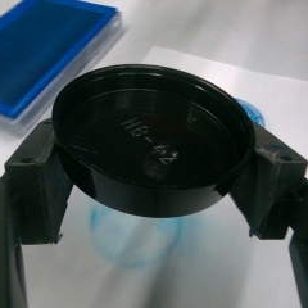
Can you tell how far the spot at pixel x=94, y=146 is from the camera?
About 7.8 cm.
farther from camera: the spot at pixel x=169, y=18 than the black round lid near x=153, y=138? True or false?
True.
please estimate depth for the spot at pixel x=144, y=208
The spot at pixel x=144, y=208 sits about 6.2 cm away.
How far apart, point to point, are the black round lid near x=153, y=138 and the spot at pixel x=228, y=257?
~8.0 cm
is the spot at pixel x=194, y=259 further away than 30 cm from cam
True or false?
False.
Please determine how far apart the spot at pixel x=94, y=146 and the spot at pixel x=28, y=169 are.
Around 2.0 cm.
